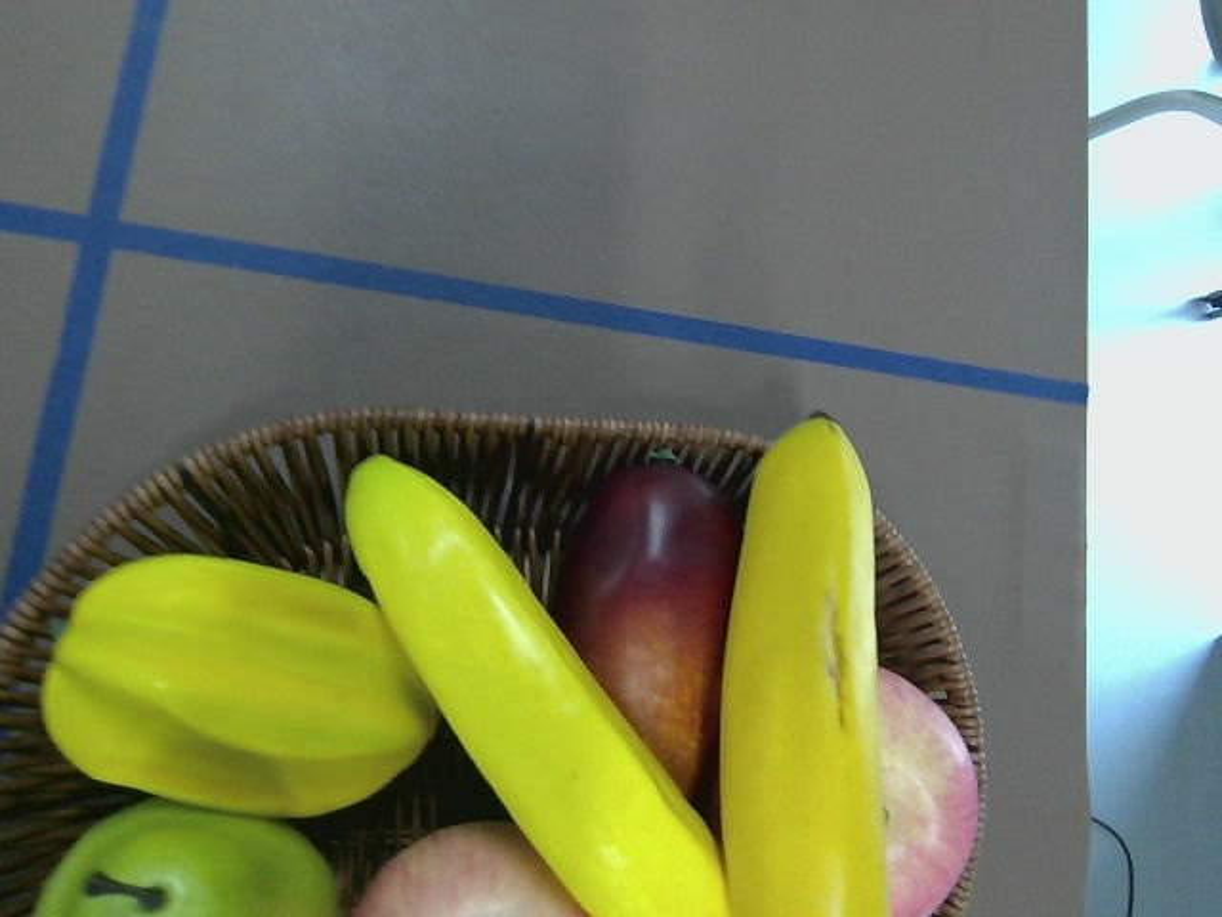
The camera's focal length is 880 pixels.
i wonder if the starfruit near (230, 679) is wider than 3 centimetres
Yep.
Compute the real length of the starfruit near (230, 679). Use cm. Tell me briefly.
At its longest, the starfruit near (230, 679) measures roughly 9.0 centimetres.
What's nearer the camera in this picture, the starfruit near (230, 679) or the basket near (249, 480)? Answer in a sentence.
Between the starfruit near (230, 679) and the basket near (249, 480), the lens is nearest to the starfruit.
